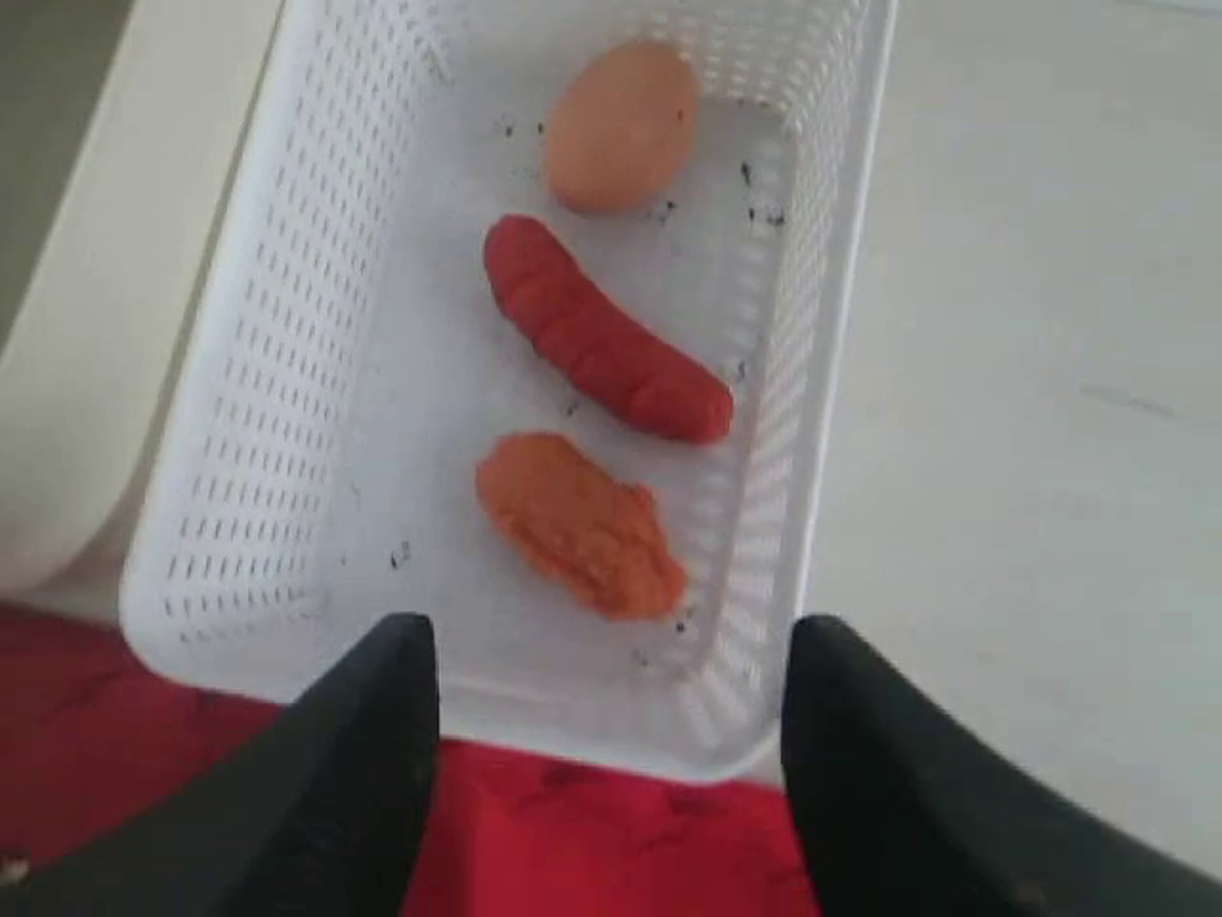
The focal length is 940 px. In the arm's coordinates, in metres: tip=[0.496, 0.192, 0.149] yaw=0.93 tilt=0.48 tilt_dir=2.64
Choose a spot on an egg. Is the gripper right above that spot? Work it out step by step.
Egg: pixel (621, 125)
Spot straight below the gripper: (631, 600)
Error right in the picture ≈ -0.005 m
Error up in the picture ≈ 0.140 m
Picture right, in the arm's axes = (cos(yaw), sin(yaw)) = (cos(0.93), sin(0.93)) = (0.598, 0.802)
Picture up, in the arm's axes = (-sin(yaw), cos(yaw)) = (-0.802, 0.598)
Move = error right * picture right + error up * picture up = -0.005 * (0.598, 0.802) + 0.140 * (-0.802, 0.598) = (-0.115, 0.080) m
Goal = tip + move = (0.496, 0.192) + (-0.115, 0.080) = (0.381, 0.272) m
Distance to move = sqrt((-0.115)^2 + 0.080^2) = 0.140 m
Lined up (within 0.02 m)? 0.140 >= 0.02, so no
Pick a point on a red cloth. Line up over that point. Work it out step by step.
Red cloth: pixel (531, 835)
Spot straight below the gripper: (631, 600)
Error right in the picture ≈ -0.028 m
Error up in the picture ≈ -0.067 m
Picture right, in the arm's axes = (cos(yaw), sin(yaw)) = (cos(0.93), sin(0.93)) = (0.598, 0.802)
Picture up, in the arm's axes = (-sin(yaw), cos(yaw)) = (-0.802, 0.598)
Move = error right * picture right + error up * picture up = -0.028 * (0.598, 0.802) + (-0.067) * (-0.802, 0.598) = (0.037, -0.063) m
Goal = tip + move = (0.496, 0.192) + (0.037, -0.063) = (0.533, 0.129) m
Distance to move = sqrt(0.037^2 + (-0.063)^2) = 0.073 m
Lined up to begin with (within 0.02 m)? 0.073 >= 0.02, so no
